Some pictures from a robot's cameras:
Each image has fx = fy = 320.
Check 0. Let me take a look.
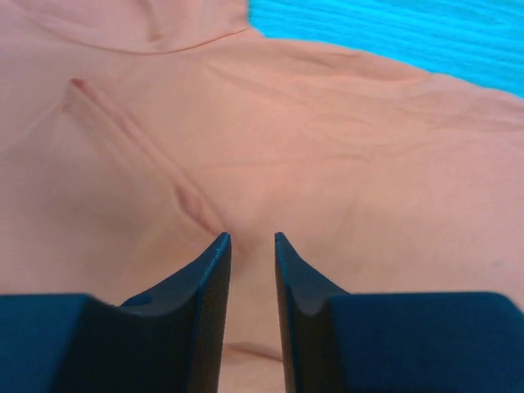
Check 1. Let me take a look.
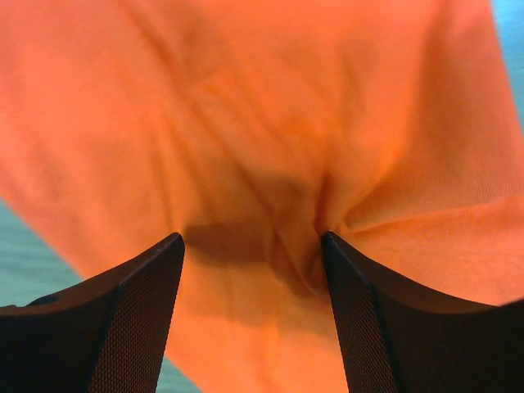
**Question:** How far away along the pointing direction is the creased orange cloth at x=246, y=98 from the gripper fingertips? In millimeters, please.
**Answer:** 33 millimeters more.

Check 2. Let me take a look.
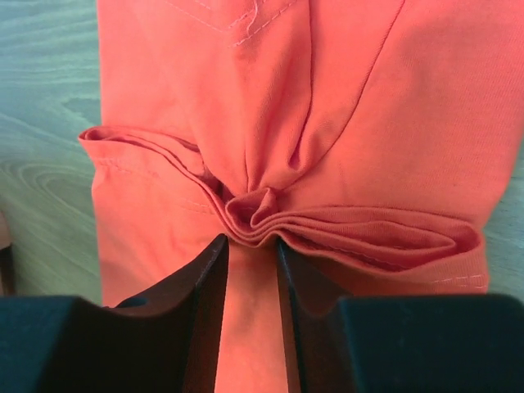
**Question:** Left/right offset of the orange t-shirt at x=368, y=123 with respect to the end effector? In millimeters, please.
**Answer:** It comes to 44 millimeters to the right.

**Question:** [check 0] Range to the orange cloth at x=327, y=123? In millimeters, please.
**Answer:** Somewhere near 211 millimeters.

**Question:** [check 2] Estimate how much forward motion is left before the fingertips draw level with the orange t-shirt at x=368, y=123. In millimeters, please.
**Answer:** About 13 millimeters.

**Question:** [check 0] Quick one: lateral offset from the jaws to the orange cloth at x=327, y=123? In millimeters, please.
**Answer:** For the orange cloth at x=327, y=123: 49 millimeters to the right.

